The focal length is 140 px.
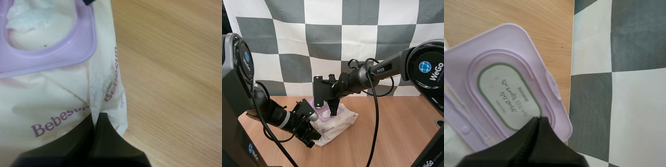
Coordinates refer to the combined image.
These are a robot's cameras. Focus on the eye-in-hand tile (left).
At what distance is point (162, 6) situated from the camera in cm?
25.8

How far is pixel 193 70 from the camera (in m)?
0.206

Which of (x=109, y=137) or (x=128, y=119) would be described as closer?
(x=109, y=137)

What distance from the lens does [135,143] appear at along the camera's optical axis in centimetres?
14.6

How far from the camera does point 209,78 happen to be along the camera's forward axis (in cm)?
20.5

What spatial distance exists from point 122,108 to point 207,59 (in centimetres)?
17.7

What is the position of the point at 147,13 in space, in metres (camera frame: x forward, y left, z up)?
(0.240, -0.061, 0.125)

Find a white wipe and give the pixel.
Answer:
[31, 20]

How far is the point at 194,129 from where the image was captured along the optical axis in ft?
0.544

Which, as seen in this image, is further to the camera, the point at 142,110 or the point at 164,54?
the point at 164,54

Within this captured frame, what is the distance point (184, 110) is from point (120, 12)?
0.598ft

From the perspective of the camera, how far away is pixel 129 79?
17.7 centimetres

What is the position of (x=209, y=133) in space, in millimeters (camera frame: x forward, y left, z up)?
(167, -120, -63)

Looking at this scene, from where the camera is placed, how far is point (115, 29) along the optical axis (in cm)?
20.9

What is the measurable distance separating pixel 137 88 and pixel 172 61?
0.248 ft

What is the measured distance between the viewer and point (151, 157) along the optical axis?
0.469 ft

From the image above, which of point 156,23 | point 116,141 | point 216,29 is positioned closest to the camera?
point 116,141

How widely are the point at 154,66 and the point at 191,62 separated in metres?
0.067
